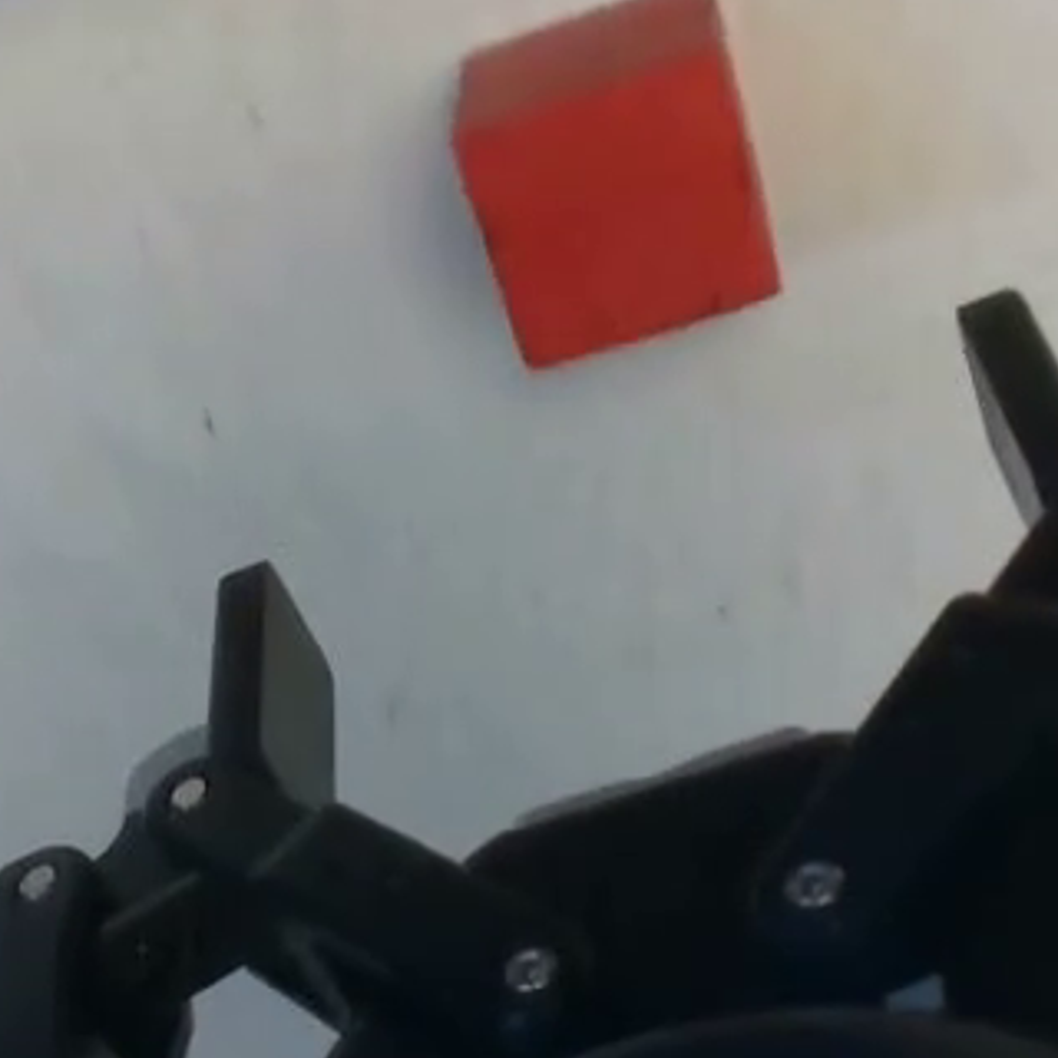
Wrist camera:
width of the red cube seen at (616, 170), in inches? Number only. 2.0
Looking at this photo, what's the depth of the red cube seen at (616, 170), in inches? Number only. 14.1
